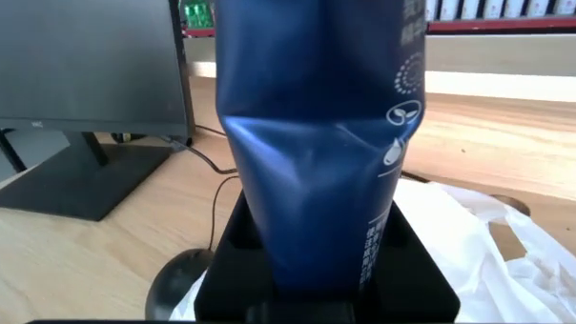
(1) depth from camera for the bag at (497, 271)
Solution: 23.6 centimeters.
(2) depth from camera for point (208, 180)
Solution: 46.9 centimeters.
(3) From where this photo was taken, how far away is point (512, 116)?
Solution: 34.2 centimeters.
(4) Range to point (535, 63)?
Solution: 24.9 centimeters.
